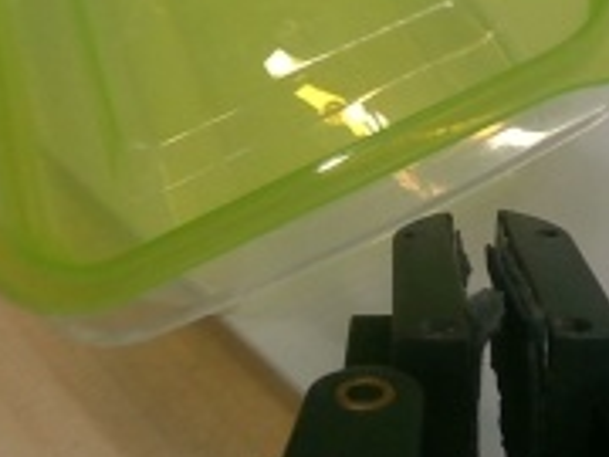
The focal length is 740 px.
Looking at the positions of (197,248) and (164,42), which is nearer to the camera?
(197,248)

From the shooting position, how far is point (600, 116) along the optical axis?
0.145 metres

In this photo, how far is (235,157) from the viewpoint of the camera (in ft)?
0.563

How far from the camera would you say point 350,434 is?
0.212ft

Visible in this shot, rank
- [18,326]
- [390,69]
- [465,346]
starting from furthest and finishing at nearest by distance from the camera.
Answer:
1. [18,326]
2. [390,69]
3. [465,346]

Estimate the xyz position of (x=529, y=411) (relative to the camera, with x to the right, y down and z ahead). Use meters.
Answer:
(0.024, 0.019, 0.075)

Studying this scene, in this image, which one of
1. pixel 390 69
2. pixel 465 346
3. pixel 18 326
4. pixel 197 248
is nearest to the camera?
pixel 465 346

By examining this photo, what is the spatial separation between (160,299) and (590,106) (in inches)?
3.70

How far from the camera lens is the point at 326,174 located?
0.136m

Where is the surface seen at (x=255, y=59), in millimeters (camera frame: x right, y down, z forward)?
(-11, -41, 181)

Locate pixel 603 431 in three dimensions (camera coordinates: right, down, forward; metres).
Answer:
(0.029, 0.020, 0.069)

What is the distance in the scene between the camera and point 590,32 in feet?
0.467

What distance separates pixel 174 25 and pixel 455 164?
87 mm

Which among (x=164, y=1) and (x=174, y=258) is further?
(x=164, y=1)

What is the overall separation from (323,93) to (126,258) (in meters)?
0.061

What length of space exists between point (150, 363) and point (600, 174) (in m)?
0.107

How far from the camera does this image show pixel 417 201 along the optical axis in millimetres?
144

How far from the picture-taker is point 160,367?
171 mm

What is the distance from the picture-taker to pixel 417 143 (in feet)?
0.441

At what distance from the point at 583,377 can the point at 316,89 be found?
114 mm

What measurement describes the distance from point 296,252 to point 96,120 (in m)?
0.065

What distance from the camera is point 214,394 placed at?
16.4 centimetres

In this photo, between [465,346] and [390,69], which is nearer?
[465,346]
